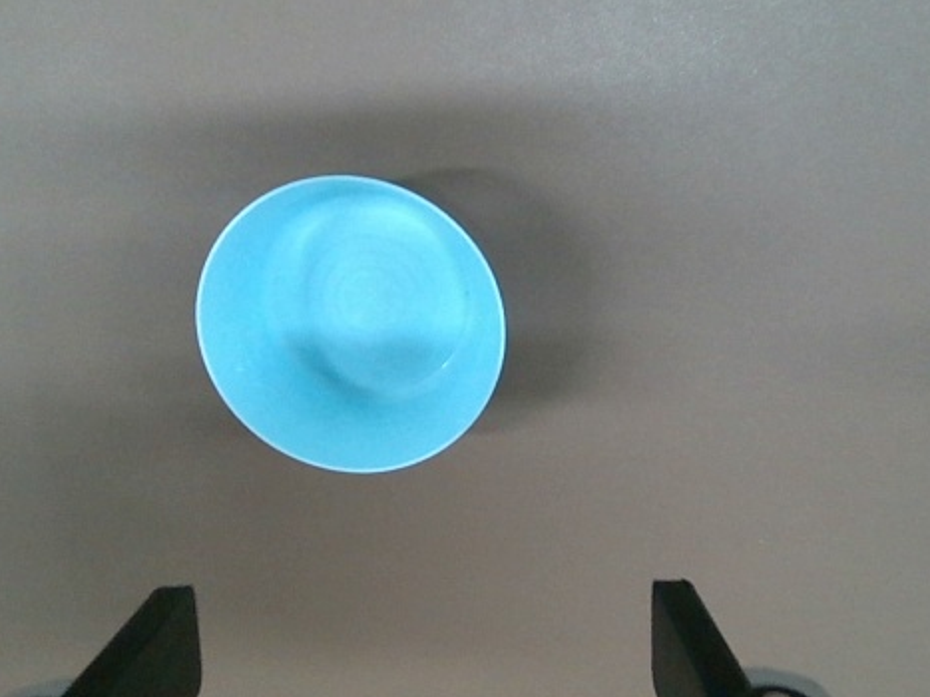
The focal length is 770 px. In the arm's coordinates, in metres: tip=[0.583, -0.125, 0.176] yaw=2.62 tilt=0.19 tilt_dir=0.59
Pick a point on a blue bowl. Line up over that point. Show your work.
Blue bowl: at (349, 323)
Spot straight below the gripper: (479, 353)
Gap right in the picture ≈ -0.059 m
Gap up in the picture ≈ 0.005 m
Picture right, in the arm's axes = (cos(yaw), sin(yaw)) = (cos(2.62), sin(2.62)) = (-0.867, 0.498)
Picture up, in the arm's axes = (-sin(yaw), cos(yaw)) = (-0.498, -0.867)
Move = gap right * picture right + gap up * picture up = -0.059 * (-0.867, 0.498) + 0.005 * (-0.498, -0.867) = (0.049, -0.034) m
New position = tip + move = (0.583, -0.125) + (0.049, -0.034) = (0.632, -0.159) m
Length of the move = sqrt(0.049^2 + (-0.034)^2) = 0.060 m
Already lined up (within 0.02 m)? 0.060 >= 0.02, so no
